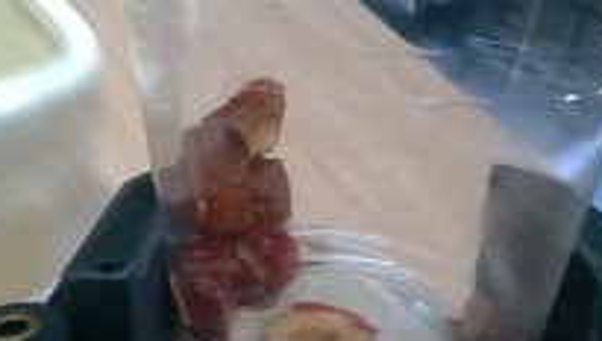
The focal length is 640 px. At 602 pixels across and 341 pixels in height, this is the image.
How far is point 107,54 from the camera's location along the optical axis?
435 mm

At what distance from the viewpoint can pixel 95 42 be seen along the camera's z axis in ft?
0.662

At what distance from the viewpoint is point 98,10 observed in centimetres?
46.7

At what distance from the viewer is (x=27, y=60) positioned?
21.8 centimetres

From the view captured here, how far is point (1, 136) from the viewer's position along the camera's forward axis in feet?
0.573

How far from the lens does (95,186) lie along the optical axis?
350mm

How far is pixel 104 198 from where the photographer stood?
34.5cm

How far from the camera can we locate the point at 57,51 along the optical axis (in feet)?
0.668

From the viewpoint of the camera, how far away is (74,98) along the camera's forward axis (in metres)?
0.188
